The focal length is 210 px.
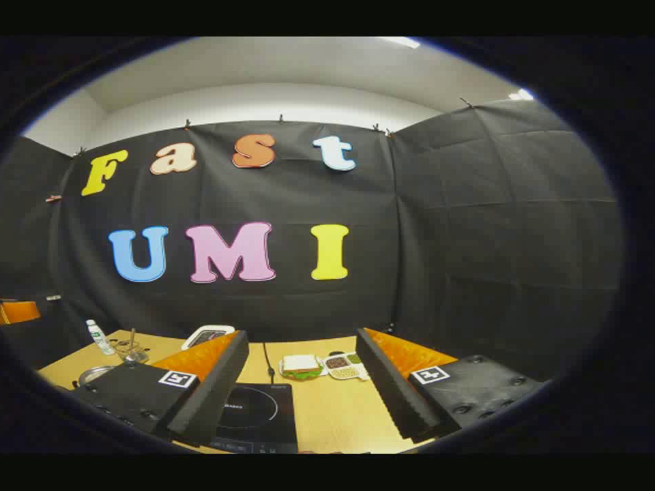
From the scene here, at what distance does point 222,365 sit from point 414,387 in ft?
0.315

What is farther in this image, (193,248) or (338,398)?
(193,248)

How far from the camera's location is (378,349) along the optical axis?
0.105m

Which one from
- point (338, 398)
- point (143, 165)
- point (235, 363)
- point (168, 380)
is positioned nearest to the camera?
point (168, 380)

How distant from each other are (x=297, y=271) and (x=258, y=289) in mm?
192

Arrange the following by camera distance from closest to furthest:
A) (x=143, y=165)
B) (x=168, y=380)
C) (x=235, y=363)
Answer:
(x=168, y=380) → (x=235, y=363) → (x=143, y=165)

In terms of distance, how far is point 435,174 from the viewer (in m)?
0.792

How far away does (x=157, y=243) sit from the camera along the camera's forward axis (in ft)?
2.303

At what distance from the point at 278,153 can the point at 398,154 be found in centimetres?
63.0

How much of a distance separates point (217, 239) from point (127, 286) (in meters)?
0.590

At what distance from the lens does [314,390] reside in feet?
1.394

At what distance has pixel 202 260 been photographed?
30.41 inches

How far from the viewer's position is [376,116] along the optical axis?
3.366ft

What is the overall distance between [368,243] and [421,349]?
35.00 inches

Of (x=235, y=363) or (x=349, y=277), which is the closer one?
(x=235, y=363)

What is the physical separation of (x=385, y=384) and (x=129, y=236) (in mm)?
1094

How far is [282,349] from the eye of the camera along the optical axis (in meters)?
0.699

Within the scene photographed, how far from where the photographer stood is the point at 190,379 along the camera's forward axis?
5.3cm

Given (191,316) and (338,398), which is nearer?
(338,398)

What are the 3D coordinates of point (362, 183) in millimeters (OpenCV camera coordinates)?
(181, -351, 970)

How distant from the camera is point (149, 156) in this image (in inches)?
23.39

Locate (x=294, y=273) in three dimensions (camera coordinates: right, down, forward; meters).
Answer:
(-0.141, 0.138, 0.878)

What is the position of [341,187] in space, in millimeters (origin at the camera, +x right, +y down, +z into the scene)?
(72, -308, 940)
